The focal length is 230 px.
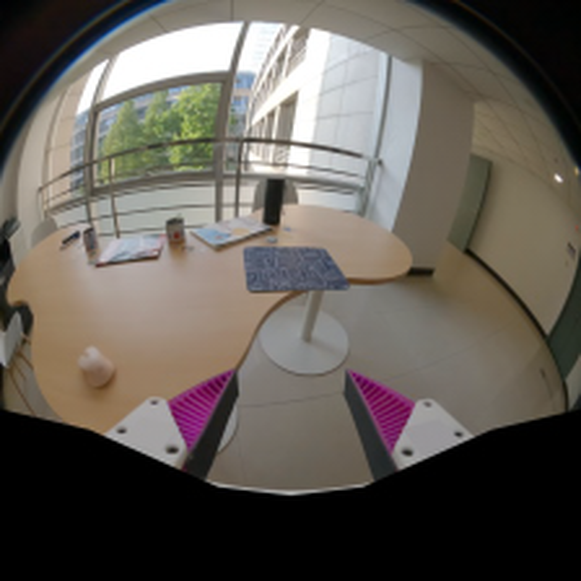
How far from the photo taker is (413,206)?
73.05 inches

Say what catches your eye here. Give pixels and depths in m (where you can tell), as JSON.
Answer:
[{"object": "white mouse", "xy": [97, 369]}, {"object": "wooden table", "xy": [156, 312], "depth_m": 0.478}, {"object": "blue-grey patterned mouse mat", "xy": [294, 268], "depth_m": 0.708}, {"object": "dark cup", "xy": [177, 232], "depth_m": 0.717}]

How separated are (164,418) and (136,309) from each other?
51.3 cm

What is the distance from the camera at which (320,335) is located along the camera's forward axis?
149.0cm

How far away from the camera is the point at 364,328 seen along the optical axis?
1623 millimetres

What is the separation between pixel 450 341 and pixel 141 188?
316.0 centimetres

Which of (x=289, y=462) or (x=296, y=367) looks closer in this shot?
(x=289, y=462)

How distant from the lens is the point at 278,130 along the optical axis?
75.08 inches

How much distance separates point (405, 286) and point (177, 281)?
7.256 feet

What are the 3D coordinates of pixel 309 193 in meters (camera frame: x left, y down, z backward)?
(-0.203, -1.024, -2.255)

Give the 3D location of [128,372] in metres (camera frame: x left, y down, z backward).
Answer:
(0.318, 0.161, -0.334)

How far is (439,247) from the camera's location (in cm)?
228.7

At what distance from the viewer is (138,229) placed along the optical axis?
73.76 inches

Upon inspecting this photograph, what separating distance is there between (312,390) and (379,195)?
193.1cm

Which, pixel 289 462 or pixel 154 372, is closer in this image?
pixel 154 372

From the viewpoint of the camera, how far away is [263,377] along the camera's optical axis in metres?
1.199

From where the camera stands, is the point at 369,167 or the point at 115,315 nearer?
the point at 115,315

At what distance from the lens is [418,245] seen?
2175mm
